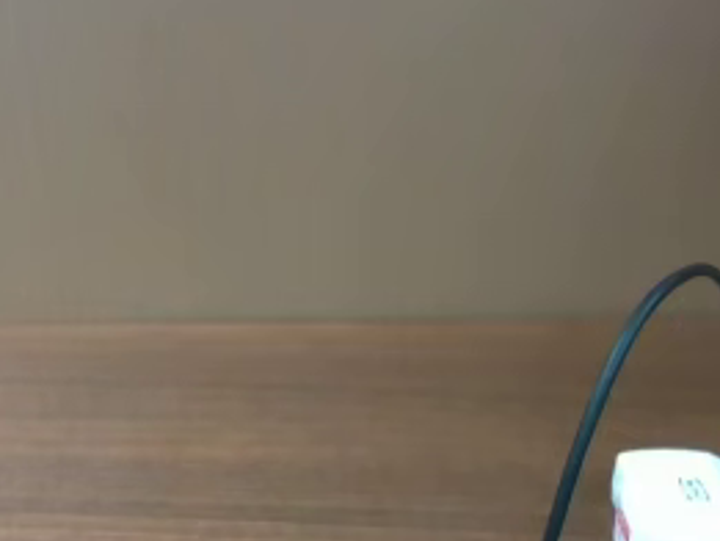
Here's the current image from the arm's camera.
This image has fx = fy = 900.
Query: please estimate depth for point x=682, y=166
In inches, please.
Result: Roughly 23.4 inches from the viewpoint.
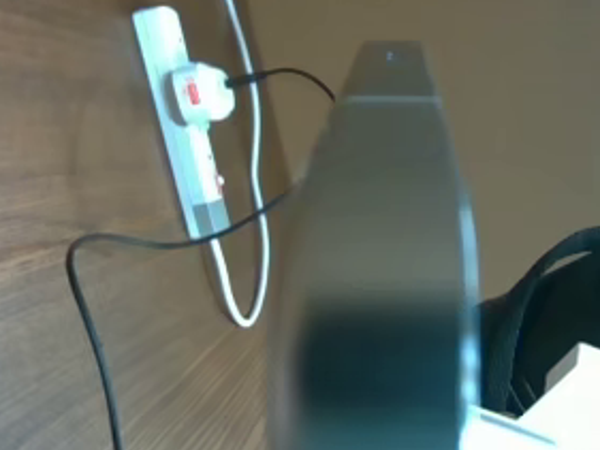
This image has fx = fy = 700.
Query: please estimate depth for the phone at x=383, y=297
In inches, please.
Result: Roughly 2.0 inches from the viewpoint.
